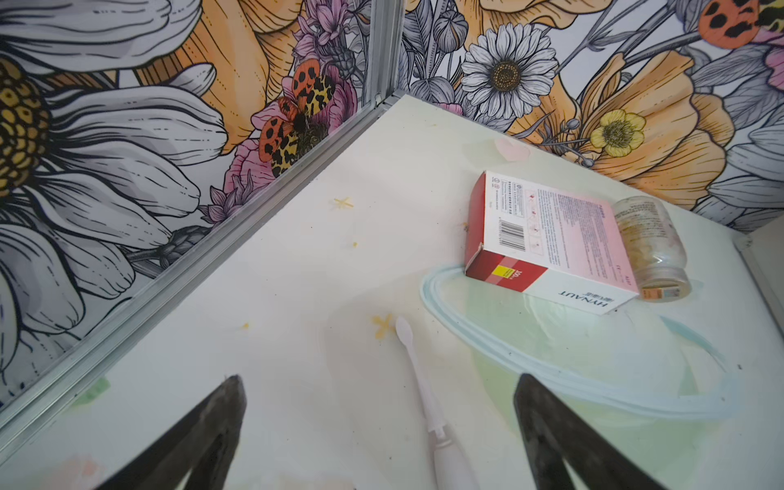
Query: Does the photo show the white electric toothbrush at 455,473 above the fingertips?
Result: no
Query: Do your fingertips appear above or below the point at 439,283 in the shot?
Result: below
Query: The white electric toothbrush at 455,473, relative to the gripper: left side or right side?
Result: right
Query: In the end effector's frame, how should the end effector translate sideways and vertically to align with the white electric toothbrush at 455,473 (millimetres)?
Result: right 48 mm and down 126 mm
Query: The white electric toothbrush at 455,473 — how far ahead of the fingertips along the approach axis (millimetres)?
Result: approx. 34 mm
